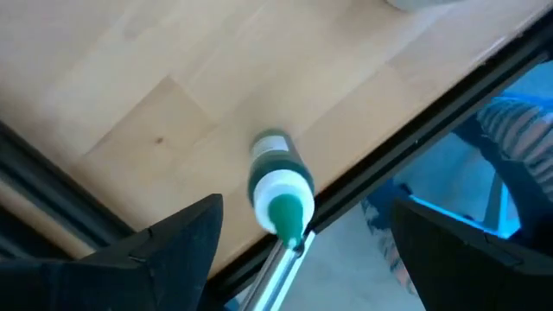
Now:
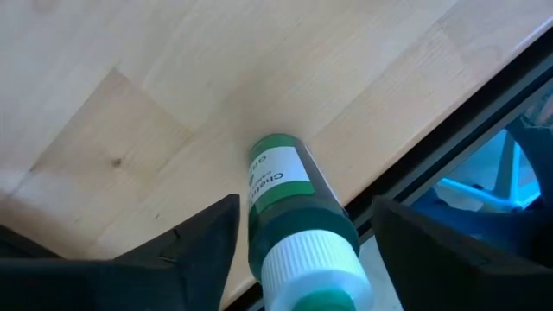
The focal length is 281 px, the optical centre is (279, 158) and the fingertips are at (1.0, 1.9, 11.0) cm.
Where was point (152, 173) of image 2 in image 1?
[183, 150]
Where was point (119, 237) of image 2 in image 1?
[152, 198]
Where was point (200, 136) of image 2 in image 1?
[220, 127]
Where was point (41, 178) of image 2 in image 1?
[105, 147]
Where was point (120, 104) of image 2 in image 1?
[168, 101]
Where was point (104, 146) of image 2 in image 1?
[152, 128]
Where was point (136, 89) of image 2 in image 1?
[181, 91]
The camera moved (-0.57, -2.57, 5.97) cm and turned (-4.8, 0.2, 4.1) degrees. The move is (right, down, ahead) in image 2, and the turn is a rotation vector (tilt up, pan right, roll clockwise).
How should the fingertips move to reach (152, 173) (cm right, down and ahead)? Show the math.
In image 1: (183, 150)
Lens distortion: small
With the camera's turn undone = (183, 150) rotated by (4.8, -0.2, -4.1) degrees = (180, 133)
Shift in y = 133 - 173 = -40 px
Pixels from centre = 133 - 158 = -25 px
Depth = (focal length * move down - pixels from centre * move ahead) / shift = (281 * (-2.57) - (-25) * 5.97) / (-40) = (-722.17 - (-149.25)) / (-40) = -572.92 / (-40) = 14.3 cm
Right of the camera = (x - centre x) * depth / focal length = (152 - 279) * 14.3 / 281 = -6.5 cm
Down from the camera = (y - centre y) * depth / focal length = (173 - 158) * 14.3 / 281 = 0.8 cm
Offset = (right, down, depth) - fingertips = (-6.5, 0.8, 14.3) - (1.0, 1.9, 11.0) = (-7.5, -1.1, 3.3) cm
Would the fingertips close on that exact spot? no
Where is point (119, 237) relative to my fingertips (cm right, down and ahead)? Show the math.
In image 1: (152, 198)
Lens distortion: small
With the camera's turn undone = (152, 198) rotated by (4.8, -0.2, -4.1) degrees = (154, 183)
Shift in y = 183 - 237 = -54 px
Pixels from centre = 183 - 158 = 25 px
Depth = (focal length * move down - pixels from centre * move ahead) / shift = (281 * (-2.57) - 25 * 5.97) / (-54) = (-722.17 - 149.25) / (-54) = -871.42 / (-54) = 16.1 cm
Right of the camera: about -9.3 cm
Down from the camera: about 4.6 cm
Offset = (right, down, depth) - fingertips = (-9.3, 4.6, 16.1) - (1.0, 1.9, 11.0) = (-10.3, 2.7, 5.1) cm
Would the fingertips close on that exact spot? no
